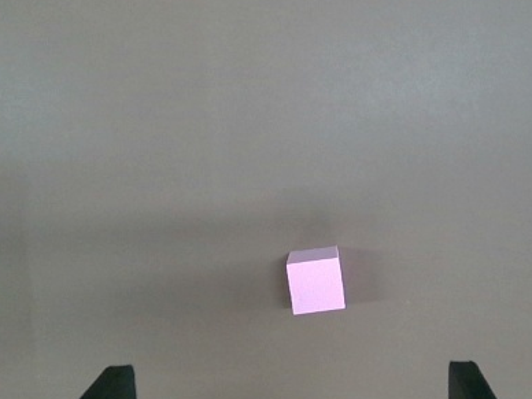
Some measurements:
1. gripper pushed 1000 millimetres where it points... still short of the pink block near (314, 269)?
No.
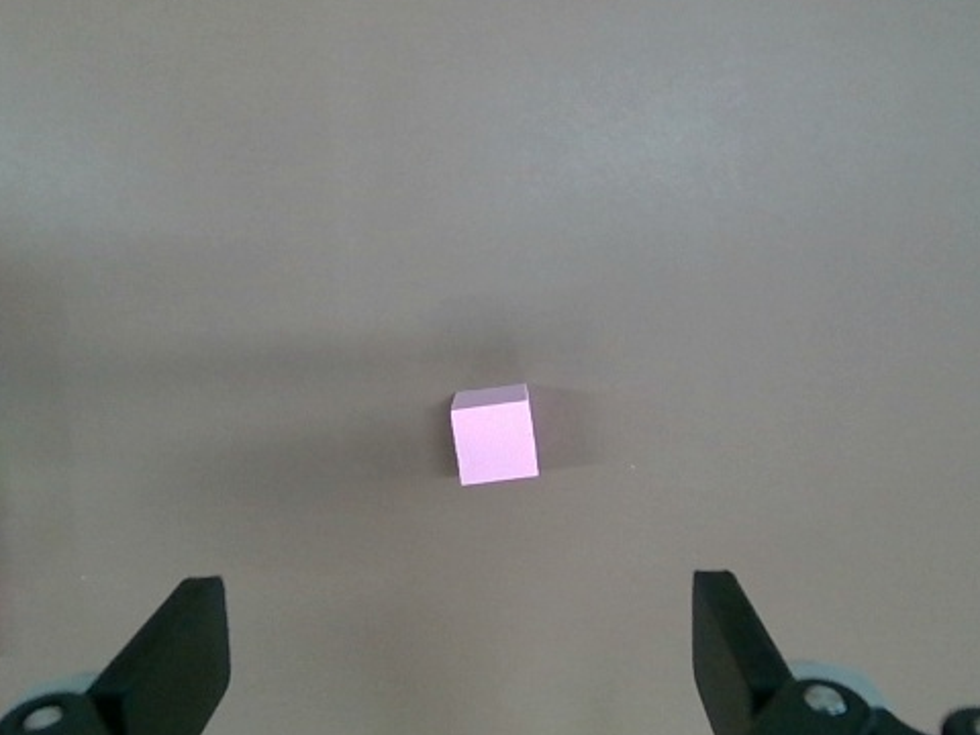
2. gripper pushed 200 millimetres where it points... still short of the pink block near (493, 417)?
Yes.
